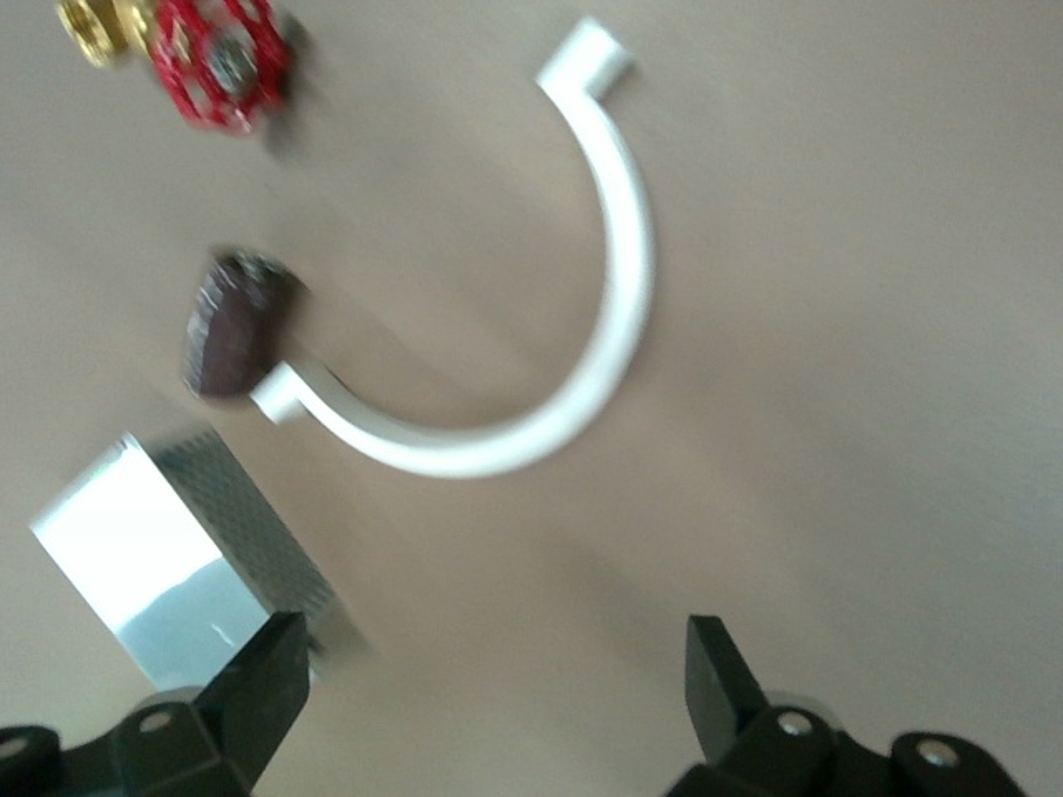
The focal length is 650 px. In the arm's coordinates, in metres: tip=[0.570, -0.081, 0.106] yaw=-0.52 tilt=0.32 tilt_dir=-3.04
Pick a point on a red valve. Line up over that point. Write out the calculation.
Red valve: at (220, 53)
Going straight down, the gripper lands at: (580, 485)
Gap right in the picture ~ -0.117 m
Gap up in the picture ~ 0.164 m
Picture right, in the arm's axes = (cos(yaw), sin(yaw)) = (cos(-0.52), sin(-0.52)) = (0.868, -0.497)
Picture up, in the arm's axes = (-sin(yaw), cos(yaw)) = (0.497, 0.868)
Move = gap right * picture right + gap up * picture up = -0.117 * (0.868, -0.497) + 0.164 * (0.497, 0.868) = (-0.020, 0.201) m
Target = tip + move = (0.570, -0.081) + (-0.020, 0.201) = (0.550, 0.120) m
Distance to move = sqrt((-0.020)**2 + 0.201**2) = 0.202 m
Lined up before moving (within 0.02 m)? 0.202 >= 0.02, so no
